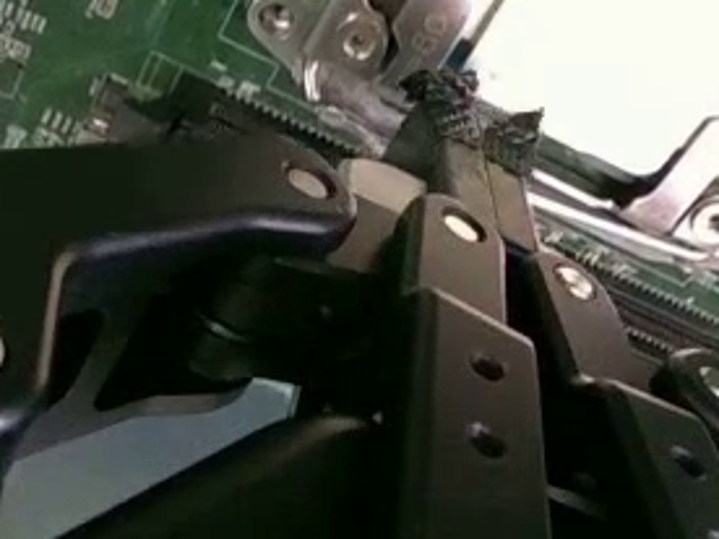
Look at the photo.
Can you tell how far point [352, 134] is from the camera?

The depth is 17.5 centimetres.

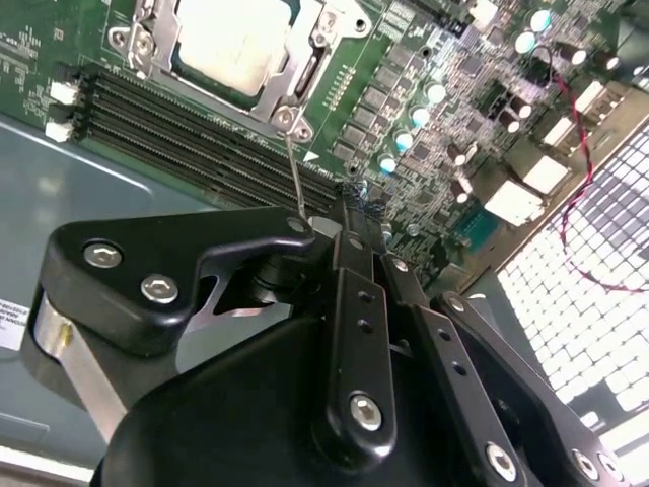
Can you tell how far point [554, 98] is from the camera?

The depth is 19.0 centimetres.

